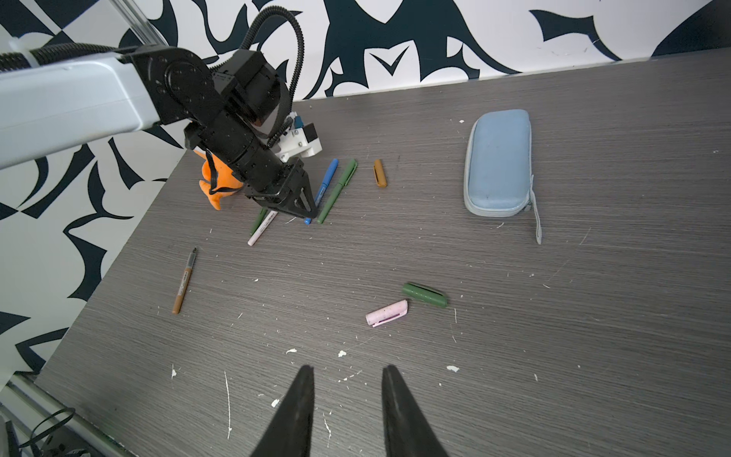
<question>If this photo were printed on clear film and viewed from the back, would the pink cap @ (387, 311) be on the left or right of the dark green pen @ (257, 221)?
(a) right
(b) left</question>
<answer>b</answer>
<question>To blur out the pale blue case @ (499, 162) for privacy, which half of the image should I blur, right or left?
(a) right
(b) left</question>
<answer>a</answer>
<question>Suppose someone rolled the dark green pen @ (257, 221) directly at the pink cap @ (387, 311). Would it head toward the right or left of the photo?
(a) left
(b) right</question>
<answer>b</answer>
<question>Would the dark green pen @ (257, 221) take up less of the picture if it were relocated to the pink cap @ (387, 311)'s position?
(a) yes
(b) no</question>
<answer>b</answer>
